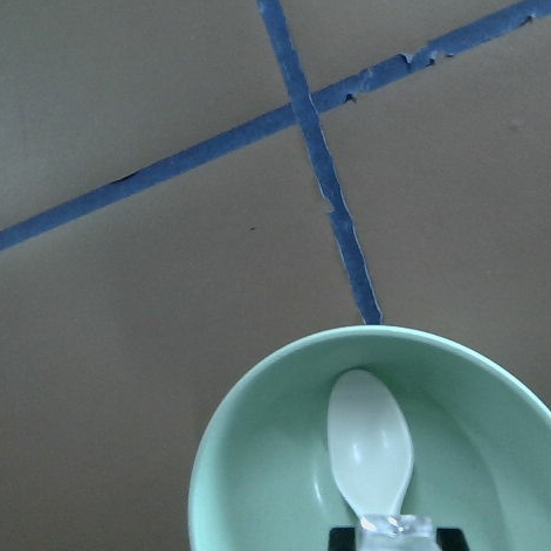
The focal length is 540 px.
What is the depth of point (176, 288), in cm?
25.4
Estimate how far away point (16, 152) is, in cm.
27.8
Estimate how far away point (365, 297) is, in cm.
23.0
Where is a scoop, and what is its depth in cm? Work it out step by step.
Position in the image: (370, 448)
Endpoints: (328, 443), (411, 443)
Span in the image = 411 - 328 = 83 px
Physical span ≈ 3.3 cm
Depth = focal length * physical span / span in the image = 540 * 3.3 / 83 = 21.5 cm
